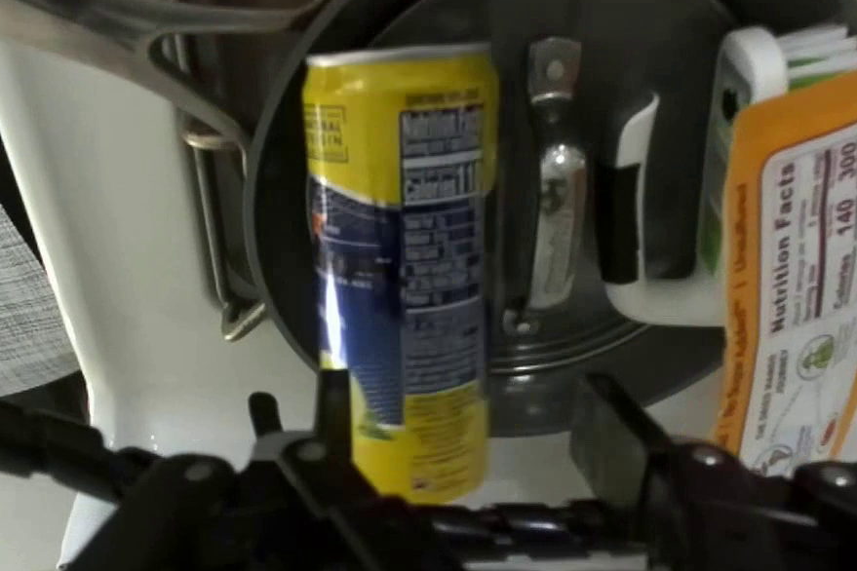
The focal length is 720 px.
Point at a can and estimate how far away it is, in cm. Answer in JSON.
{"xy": [399, 105], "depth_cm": 17.9}
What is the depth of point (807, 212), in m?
0.189
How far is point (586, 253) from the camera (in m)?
0.268
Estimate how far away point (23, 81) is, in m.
0.276
